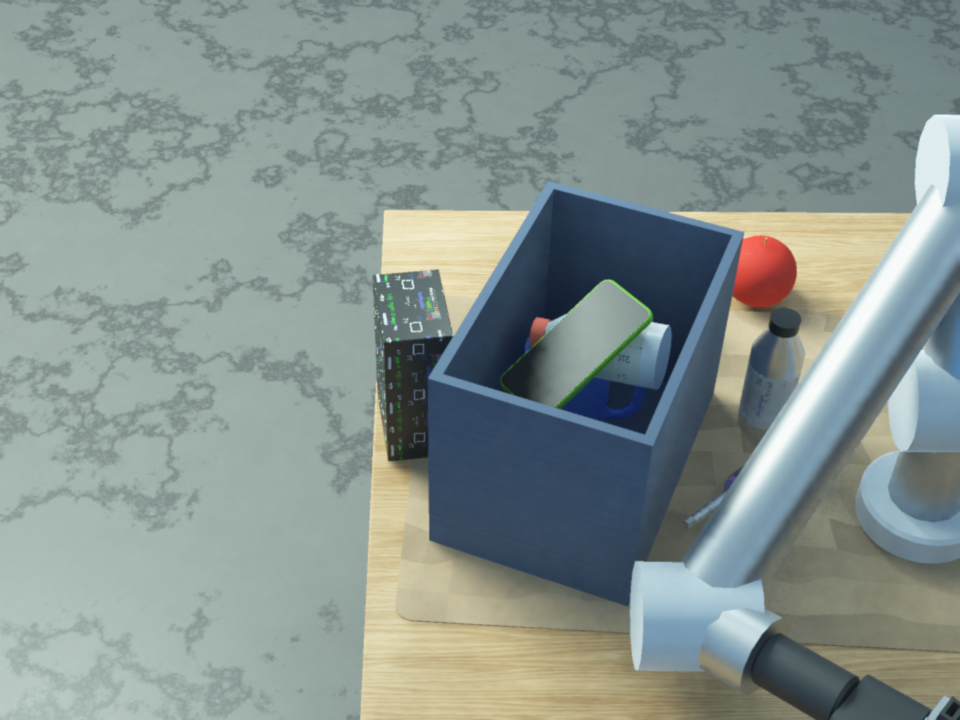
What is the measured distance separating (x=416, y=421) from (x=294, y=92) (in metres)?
1.85

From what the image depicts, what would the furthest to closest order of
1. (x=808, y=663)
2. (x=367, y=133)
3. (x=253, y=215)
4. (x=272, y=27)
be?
(x=272, y=27), (x=367, y=133), (x=253, y=215), (x=808, y=663)

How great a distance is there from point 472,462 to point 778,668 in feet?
1.04

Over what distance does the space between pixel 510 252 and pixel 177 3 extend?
7.458 feet

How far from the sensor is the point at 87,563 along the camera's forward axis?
7.285 ft

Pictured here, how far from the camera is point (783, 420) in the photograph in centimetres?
122.3

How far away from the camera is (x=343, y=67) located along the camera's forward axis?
3.21 metres

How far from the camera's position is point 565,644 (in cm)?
131.4

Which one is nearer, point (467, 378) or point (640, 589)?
point (640, 589)

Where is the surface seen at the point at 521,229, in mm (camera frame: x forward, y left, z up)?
(1385, -40, 124)

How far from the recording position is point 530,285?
4.763 feet

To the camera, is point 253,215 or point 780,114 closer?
point 253,215

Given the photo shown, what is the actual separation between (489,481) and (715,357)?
29.9cm

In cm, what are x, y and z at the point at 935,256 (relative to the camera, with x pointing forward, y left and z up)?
(120.8, -37.8, 8.6)

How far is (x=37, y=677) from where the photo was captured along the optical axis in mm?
2074

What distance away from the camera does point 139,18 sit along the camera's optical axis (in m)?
3.33

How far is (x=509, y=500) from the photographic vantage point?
1.31m

